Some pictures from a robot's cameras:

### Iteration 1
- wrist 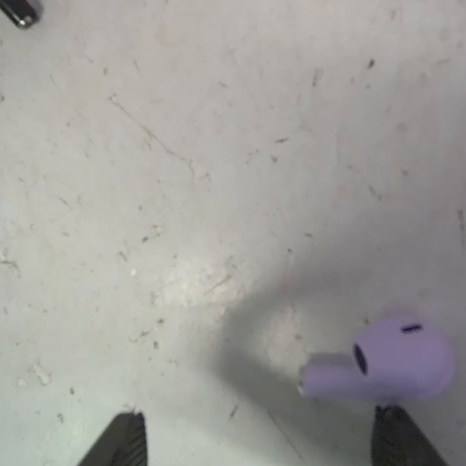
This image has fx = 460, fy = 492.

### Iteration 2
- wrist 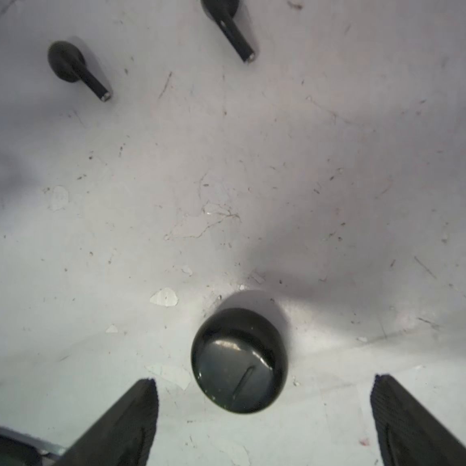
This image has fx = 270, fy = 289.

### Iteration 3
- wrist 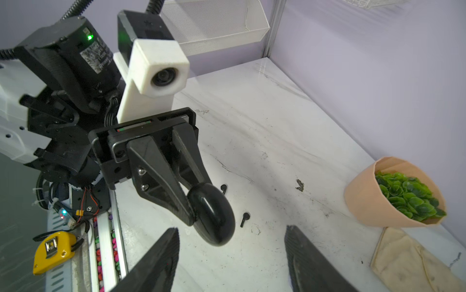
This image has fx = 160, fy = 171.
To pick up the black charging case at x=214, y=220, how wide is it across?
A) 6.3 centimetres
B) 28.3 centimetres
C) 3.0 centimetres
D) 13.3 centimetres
C
